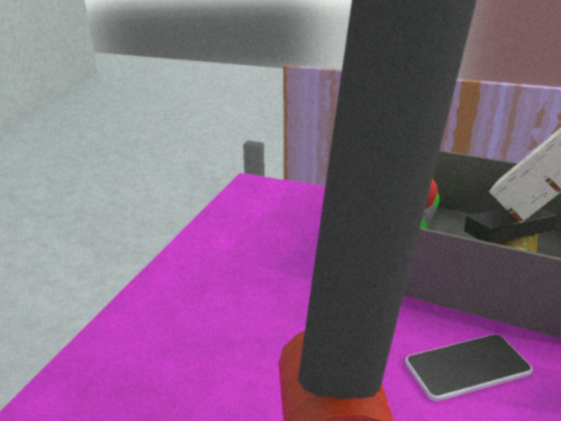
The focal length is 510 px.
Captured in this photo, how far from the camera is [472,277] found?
0.710 metres

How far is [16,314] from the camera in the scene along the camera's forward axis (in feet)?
6.827

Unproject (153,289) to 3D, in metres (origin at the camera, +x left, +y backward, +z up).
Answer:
(0.196, -0.792, -0.121)

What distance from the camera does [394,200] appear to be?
0.289m

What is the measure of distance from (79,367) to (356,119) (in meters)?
0.542

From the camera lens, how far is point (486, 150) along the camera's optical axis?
1272mm

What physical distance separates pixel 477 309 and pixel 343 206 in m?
0.512

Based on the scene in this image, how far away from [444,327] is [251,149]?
1975mm

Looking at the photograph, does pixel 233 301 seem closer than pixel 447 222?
Yes

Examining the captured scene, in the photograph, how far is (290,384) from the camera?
40.2cm

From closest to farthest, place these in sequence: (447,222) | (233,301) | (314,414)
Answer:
1. (314,414)
2. (233,301)
3. (447,222)

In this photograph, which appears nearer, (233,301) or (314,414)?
(314,414)

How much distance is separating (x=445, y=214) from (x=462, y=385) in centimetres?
43.0

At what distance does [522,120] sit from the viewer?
3.970 feet

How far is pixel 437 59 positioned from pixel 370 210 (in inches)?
3.53

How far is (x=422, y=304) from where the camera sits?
75.7 centimetres

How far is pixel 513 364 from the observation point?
0.643m

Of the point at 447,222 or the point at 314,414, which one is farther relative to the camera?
the point at 447,222

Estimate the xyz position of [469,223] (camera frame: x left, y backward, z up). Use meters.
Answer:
(-0.287, -0.774, -0.020)

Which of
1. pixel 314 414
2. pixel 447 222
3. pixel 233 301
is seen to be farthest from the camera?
pixel 447 222

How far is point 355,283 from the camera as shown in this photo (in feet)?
1.047

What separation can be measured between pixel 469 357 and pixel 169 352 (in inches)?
15.20

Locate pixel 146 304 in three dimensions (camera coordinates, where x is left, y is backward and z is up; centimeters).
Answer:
(19.8, -76.1, -13.8)
